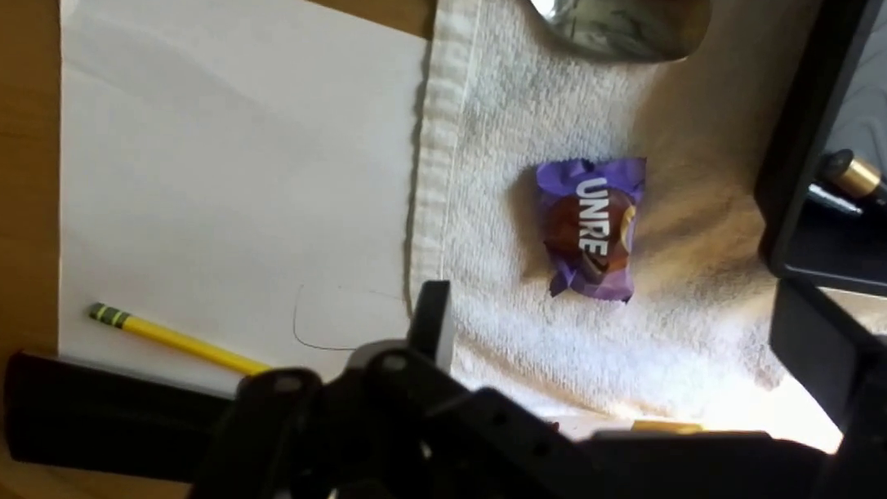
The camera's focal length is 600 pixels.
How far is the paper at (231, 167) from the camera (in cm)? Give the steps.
Real size ≈ 14.3 cm
Edge pixels: (61, 156), (411, 179)
Apparent size = √((411 - 61)² + (179 - 156)²) = 351 px
Depth = focal length × real size / apparent size = 600 × 14.3 / 351 = 24.4 cm
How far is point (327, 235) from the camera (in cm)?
26.0
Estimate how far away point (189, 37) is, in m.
0.23
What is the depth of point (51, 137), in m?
0.24
